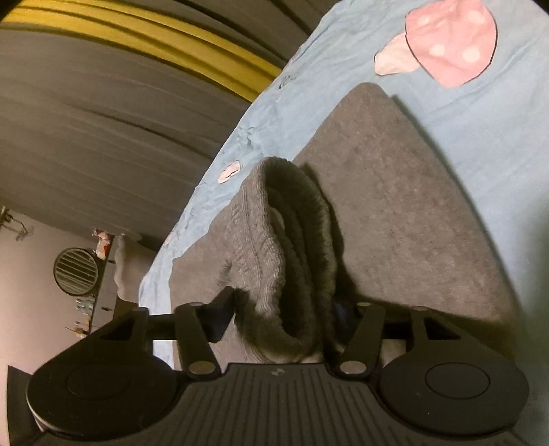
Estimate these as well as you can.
In this picture, how far from the camera is the surface at (341, 23)? (Unit: m)

0.293 meters

Where along the depth axis is the surface at (236, 109), counting from the camera? (Unit: m)

1.117 meters

Which sits in front relative to the camera, the surface at (384, 117) or the surface at (179, 191)?

the surface at (384, 117)

Tell me how far into the scene the surface at (317, 18) sits, measured from the camera. (Unit: m)

0.806 meters

What distance is there between the surface at (317, 18) and the surface at (179, 191)? (Unit: m)

1.236 meters

For the log: distance between the surface at (236, 109) and the surface at (341, 23)? (Unit: m)

0.918 meters

Any idea how far the surface at (384, 117) is from the surface at (168, 118)? (Unit: m)

1.263 meters

Does the surface at (152, 116) sit beyond the 0.54 meters mark from the camera? Yes or no?

yes

